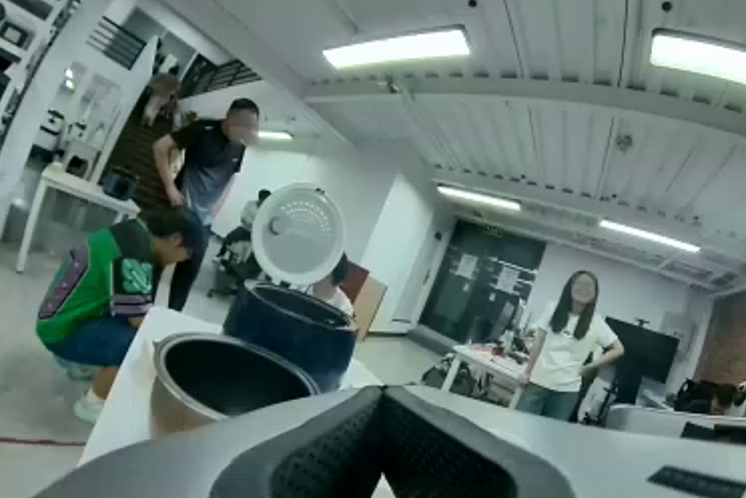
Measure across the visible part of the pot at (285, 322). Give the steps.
Physical size ≈ 25.9 cm
Edge pixels: (237, 295), (348, 361)
Size in pixels = √((348 − 237)² + (361 − 295)²) = 129 px
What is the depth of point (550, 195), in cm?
367.1
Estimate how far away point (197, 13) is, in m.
2.346
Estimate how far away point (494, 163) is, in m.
3.758
